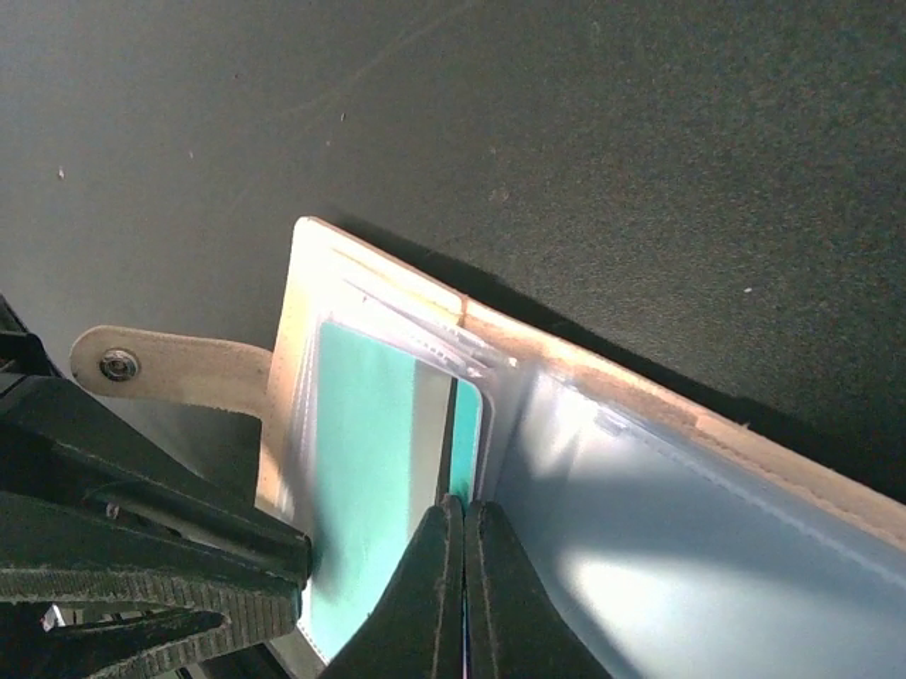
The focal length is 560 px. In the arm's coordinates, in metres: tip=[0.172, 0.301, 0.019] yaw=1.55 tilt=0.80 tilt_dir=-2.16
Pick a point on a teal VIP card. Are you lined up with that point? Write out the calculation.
Teal VIP card: pixel (382, 402)
Going straight down, the gripper lands at: (463, 533)
Error right in the picture ~ -0.027 m
Error up in the picture ~ 0.019 m
Picture right, in the arm's axes = (cos(yaw), sin(yaw)) = (cos(1.55), sin(1.55)) = (0.021, 1.000)
Picture up, in the arm's axes = (-sin(yaw), cos(yaw)) = (-1.000, 0.021)
Move = error right * picture right + error up * picture up = -0.027 * (0.021, 1.000) + 0.019 * (-1.000, 0.021) = (-0.020, -0.027) m
New position = tip + move = (0.172, 0.301) + (-0.020, -0.027) = (0.152, 0.274) m
Distance to move = sqrt((-0.020)**2 + (-0.027)**2) = 0.034 m
Lined up (within 0.02 m)? 0.034 >= 0.02, so no
